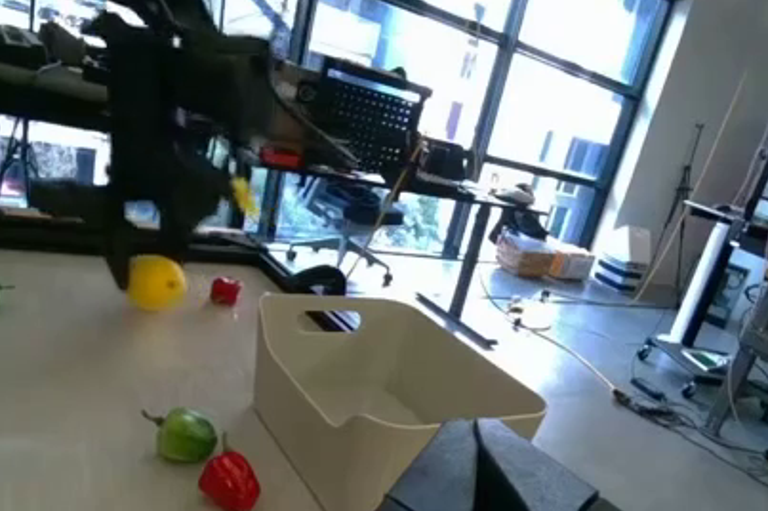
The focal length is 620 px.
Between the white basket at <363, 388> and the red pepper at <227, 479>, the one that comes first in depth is the red pepper.
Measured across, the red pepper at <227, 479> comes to 35 millimeters.
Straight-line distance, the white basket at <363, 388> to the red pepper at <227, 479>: 197 millimeters.
